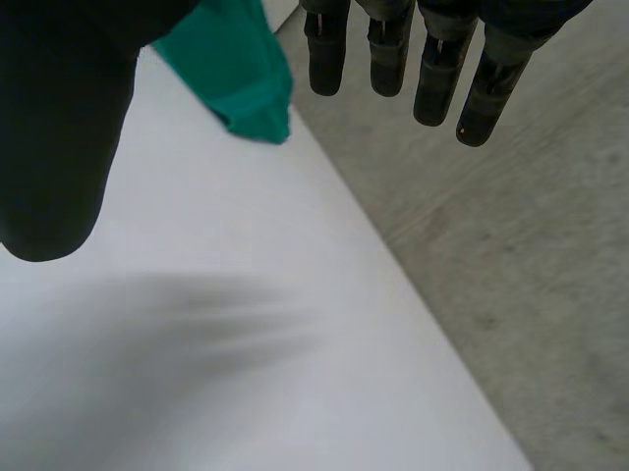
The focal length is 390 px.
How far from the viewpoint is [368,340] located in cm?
42.8

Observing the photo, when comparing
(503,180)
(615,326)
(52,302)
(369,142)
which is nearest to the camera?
(52,302)

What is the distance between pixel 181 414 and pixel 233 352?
62 mm

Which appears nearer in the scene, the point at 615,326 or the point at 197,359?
the point at 197,359

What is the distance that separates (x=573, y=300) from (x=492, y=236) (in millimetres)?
144

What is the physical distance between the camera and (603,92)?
0.563 metres

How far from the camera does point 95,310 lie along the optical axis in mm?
214

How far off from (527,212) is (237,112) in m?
0.466

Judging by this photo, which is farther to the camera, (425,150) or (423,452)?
(425,150)

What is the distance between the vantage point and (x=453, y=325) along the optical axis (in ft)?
2.131

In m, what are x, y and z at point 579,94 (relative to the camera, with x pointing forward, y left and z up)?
(0.579, -0.406, 0.209)

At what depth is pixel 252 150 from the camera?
0.525 meters

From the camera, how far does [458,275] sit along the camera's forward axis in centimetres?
65.3

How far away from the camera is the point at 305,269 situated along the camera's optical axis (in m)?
0.422

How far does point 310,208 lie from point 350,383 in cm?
26.5

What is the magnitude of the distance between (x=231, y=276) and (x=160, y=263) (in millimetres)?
65

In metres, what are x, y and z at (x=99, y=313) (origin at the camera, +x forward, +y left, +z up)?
(0.214, 0.118, -0.045)

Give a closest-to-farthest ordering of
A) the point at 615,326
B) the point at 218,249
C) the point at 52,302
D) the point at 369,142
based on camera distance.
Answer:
the point at 52,302 < the point at 218,249 < the point at 615,326 < the point at 369,142

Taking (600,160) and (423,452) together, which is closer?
(423,452)

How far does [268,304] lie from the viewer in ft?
1.099

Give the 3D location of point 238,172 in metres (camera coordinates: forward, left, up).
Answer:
(0.452, 0.085, 0.070)

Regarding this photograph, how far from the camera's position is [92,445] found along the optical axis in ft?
0.567

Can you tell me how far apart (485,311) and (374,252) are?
0.200 metres
